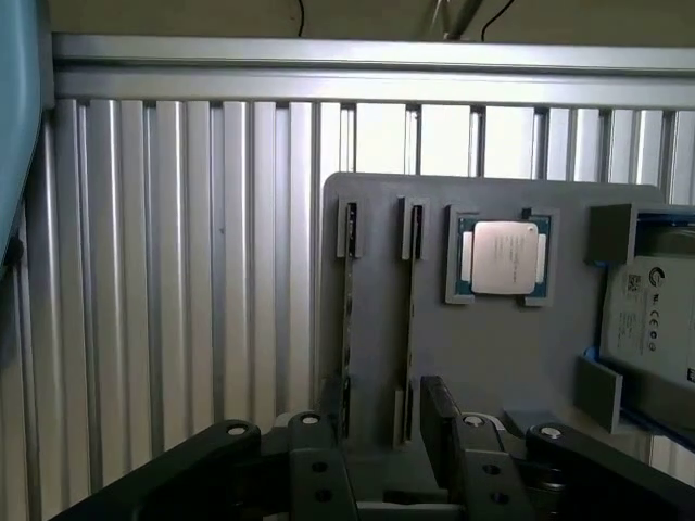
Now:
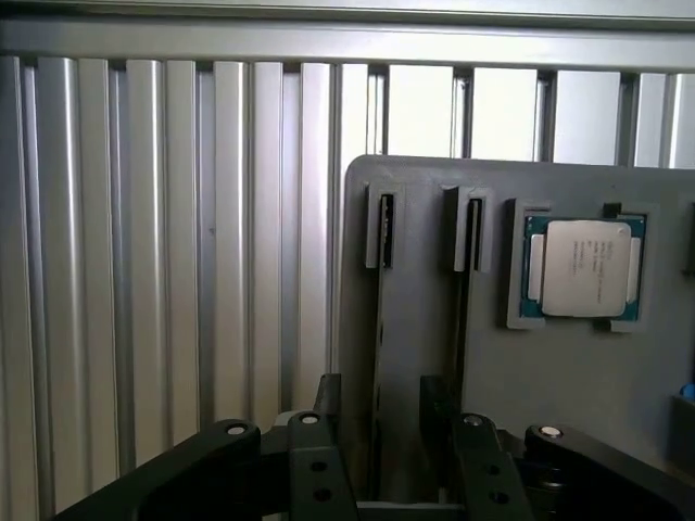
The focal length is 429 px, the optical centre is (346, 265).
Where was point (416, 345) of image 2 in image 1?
[378, 317]
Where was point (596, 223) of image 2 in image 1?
[511, 223]
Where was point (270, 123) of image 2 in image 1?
[266, 148]
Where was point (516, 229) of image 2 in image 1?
[451, 228]
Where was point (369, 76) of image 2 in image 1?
[342, 111]
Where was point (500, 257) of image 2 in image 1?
[441, 249]
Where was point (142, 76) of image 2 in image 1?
[168, 114]
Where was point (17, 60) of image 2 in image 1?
[75, 102]
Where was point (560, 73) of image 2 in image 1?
[488, 108]
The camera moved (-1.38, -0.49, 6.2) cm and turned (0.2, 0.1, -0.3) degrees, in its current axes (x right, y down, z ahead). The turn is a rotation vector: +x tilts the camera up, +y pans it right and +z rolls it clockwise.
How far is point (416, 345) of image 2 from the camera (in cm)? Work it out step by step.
Match in image 1: (378, 317)
Lens distortion: small
With the camera's turn undone = (378, 317) rotated by (-0.2, -0.1, 0.3) degrees = (377, 319)
Shift in x = 377 - 416 = -39 px
Pixels from centre = 377 - 346 = 31 px
Depth = (focal length · move right - pixels from centre · move ahead) / shift = (429 · (-1.38) - 31 · 6.2) / (-39) = (-592.02 - 192.2) / (-39) = -784.22 / (-39) = 20.1 cm
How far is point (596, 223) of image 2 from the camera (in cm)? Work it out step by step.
Match in image 1: (511, 223)
Lens distortion: small
With the camera's turn undone = (511, 223) rotated by (-0.2, -0.1, 0.3) degrees = (510, 225)
Shift in x = 510 - 596 = -86 px
Pixels from centre = 510 - 346 = 164 px
Depth = (focal length · move right - pixels from centre · move ahead) / shift = (429 · (-1.38) - 164 · 6.2) / (-86) = (-592.02 - 1016.8) / (-86) = -1608.82 / (-86) = 18.7 cm
